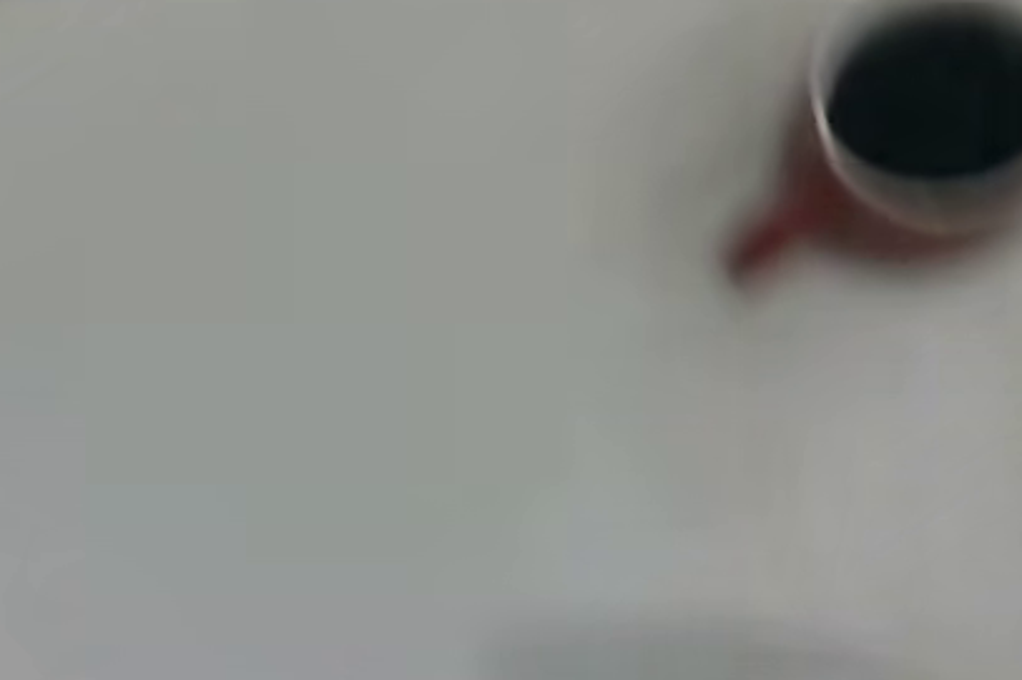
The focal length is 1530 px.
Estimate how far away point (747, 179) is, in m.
0.579
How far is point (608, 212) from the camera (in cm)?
58.8
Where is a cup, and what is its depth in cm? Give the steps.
Location: (927, 136)
Endpoints: (879, 2), (909, 258)
Apparent size = √((909 - 879)² + (258 - 2)²) = 258 px
True size ≈ 8.6 cm
Depth = focal length · true size / apparent size = 1530 · 8.6 / 258 = 51.0 cm
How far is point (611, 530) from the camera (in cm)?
57.4
